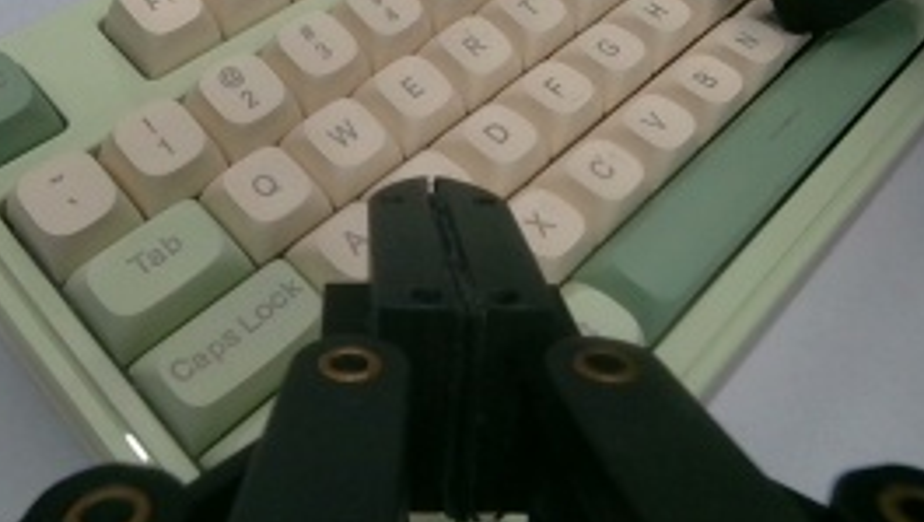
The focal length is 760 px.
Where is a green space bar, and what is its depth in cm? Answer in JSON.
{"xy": [656, 264], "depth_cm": 13.8}
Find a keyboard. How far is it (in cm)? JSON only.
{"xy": [481, 19], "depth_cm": 16.6}
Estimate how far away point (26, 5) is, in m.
0.20
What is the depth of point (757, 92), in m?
0.17
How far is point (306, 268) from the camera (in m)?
0.13
